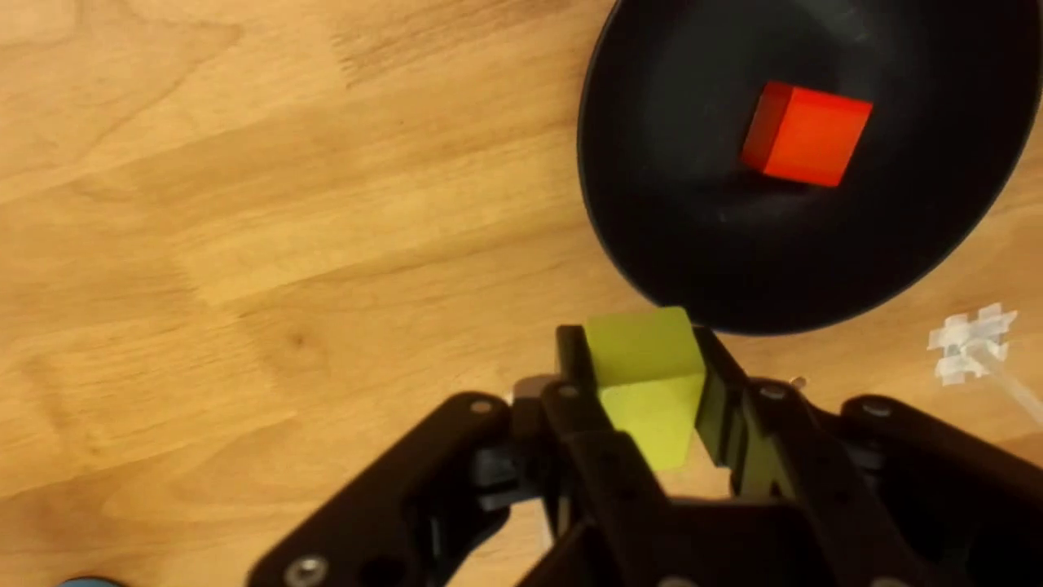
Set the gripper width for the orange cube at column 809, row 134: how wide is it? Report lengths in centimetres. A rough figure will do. 4 cm
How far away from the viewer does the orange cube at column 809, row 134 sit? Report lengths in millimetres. 252 mm
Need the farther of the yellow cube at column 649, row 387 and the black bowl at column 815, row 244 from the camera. the black bowl
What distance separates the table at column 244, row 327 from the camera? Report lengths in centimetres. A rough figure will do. 32 cm
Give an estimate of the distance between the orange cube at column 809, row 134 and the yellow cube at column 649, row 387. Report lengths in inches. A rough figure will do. 7 in
